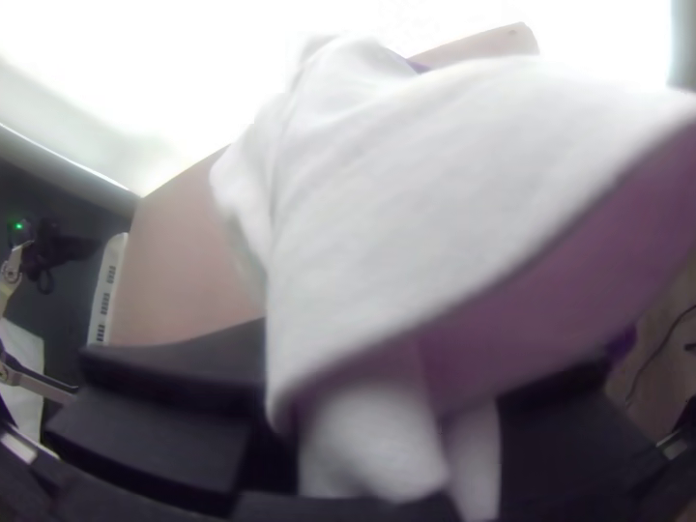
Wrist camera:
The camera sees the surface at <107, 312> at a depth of 117.8 centimetres.
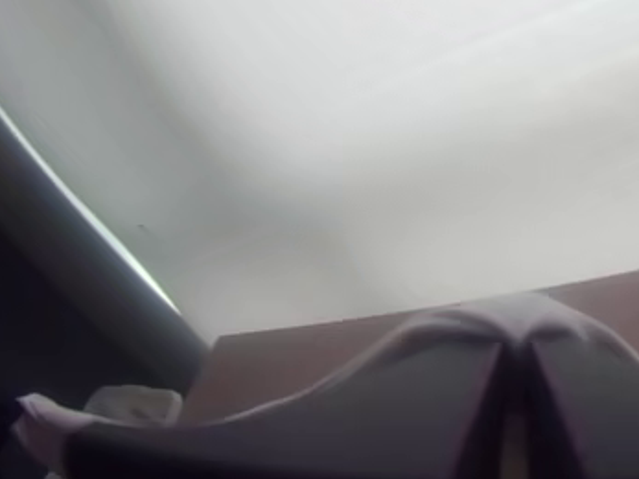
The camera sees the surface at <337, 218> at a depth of 90.3 centimetres.
